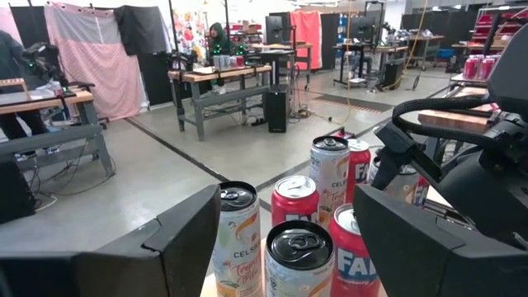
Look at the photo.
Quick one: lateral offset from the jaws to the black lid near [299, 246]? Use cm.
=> right: 1.7 centimetres
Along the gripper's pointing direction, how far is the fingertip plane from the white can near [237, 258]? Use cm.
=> around 12.6 centimetres
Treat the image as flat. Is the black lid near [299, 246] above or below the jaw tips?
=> below
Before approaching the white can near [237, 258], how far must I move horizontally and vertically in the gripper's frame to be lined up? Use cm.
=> left: 4.0 centimetres, then down: 14.5 centimetres
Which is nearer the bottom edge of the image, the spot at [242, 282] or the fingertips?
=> the spot at [242, 282]
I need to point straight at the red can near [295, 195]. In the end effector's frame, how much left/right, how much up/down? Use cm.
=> right: 2.7 centimetres, then down: 11.1 centimetres
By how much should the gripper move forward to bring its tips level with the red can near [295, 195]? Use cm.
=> around 20.0 centimetres
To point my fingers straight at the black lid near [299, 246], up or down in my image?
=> down
